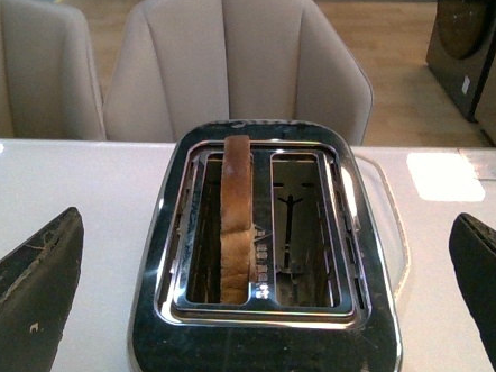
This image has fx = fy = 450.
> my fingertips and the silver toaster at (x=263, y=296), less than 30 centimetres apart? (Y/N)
Y.
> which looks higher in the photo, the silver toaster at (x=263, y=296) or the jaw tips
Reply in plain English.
In the photo, the jaw tips appear higher than the silver toaster at (x=263, y=296).
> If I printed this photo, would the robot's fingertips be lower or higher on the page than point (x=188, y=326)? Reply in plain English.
The robot's fingertips are higher in the photo.
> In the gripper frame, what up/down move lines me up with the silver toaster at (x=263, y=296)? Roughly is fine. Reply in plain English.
The TCP, moving up or down in the gripper frame to center on the silver toaster at (x=263, y=296), needs to go 6 inches down.
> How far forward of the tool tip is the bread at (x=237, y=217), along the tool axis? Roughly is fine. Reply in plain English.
Measured along the approach axis, the fingertips are short of the bread at (x=237, y=217) by 5 inches.
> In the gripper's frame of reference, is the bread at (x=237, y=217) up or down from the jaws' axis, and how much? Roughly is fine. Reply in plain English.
In the gripper frame, the vertical correction needed to align with the bread at (x=237, y=217) is 5 inches down.
